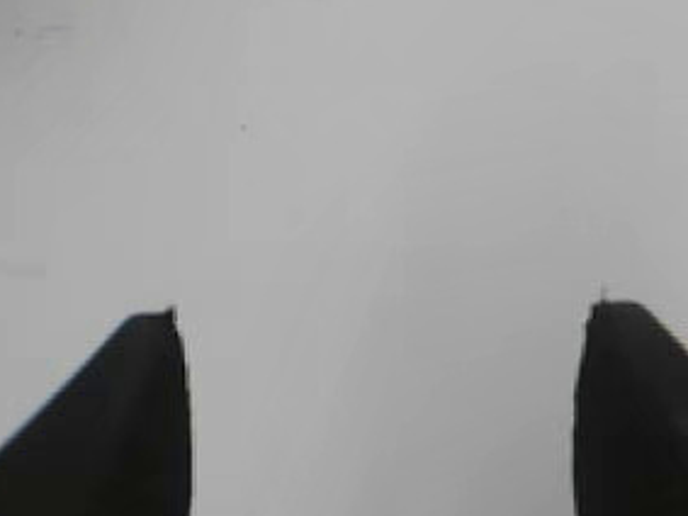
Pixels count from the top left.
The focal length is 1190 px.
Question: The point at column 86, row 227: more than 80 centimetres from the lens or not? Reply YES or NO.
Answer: NO.

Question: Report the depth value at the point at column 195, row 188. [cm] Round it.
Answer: 38

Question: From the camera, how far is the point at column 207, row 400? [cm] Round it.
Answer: 35

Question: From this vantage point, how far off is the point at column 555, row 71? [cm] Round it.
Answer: 40

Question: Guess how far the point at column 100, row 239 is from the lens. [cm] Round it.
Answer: 38

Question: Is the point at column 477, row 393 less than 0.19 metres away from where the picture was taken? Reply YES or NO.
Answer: NO.

